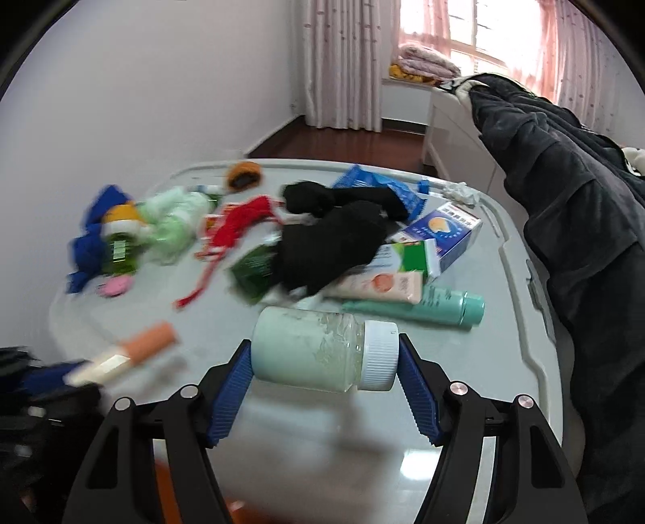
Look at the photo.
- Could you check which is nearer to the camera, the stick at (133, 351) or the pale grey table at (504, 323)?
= stick
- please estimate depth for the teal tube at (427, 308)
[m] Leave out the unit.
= 0.182
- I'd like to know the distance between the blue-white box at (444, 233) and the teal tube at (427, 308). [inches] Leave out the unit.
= 3.6
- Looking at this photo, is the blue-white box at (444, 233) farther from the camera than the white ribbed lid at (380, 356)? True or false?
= true
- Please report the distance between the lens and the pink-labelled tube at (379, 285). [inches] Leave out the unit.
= 7.6
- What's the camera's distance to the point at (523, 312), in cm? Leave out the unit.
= 18.7
